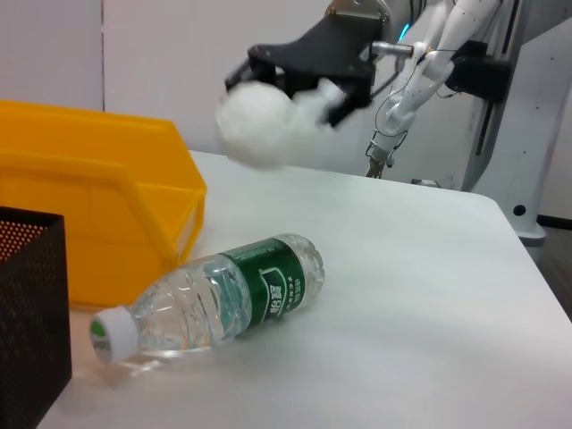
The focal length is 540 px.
- The spot at pixel (223, 52) vs the spot at pixel (558, 331): how much deeper into the scene is the first?
(A) 9.8 cm
(B) 34.1 cm
(C) 18.3 cm
- B
- closest to cam between the spot at pixel (377, 415) and the spot at pixel (114, 158)?
(A) the spot at pixel (114, 158)
(B) the spot at pixel (377, 415)
- B
- Between the spot at pixel (377, 378) and the spot at pixel (85, 46), what's closest to the camera?
(A) the spot at pixel (85, 46)
(B) the spot at pixel (377, 378)
- B
- Depth of the spot at pixel (542, 257) from the viewer?
(A) 77.0 cm
(B) 128.6 cm
(C) 214.7 cm
(D) 358.5 cm
- C
- Please determine how far apart the spot at pixel (377, 378) and the spot at pixel (85, 46) are.
(A) 17.2 cm
(B) 119.6 cm
(C) 62.6 cm
(D) 32.8 cm
- C
